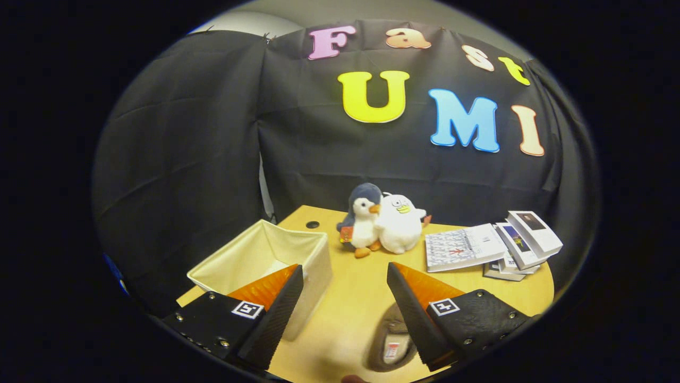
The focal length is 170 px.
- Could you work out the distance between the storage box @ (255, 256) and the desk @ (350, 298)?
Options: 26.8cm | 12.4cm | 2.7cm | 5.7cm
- 26.8cm
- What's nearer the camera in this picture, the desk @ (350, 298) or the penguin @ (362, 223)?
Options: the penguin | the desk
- the desk
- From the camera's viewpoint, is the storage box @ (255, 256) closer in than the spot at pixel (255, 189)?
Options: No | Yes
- Yes
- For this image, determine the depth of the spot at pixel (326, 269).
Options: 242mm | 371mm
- 371mm
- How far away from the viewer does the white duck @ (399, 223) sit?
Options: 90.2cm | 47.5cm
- 47.5cm
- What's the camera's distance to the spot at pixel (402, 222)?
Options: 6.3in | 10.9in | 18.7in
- 18.7in
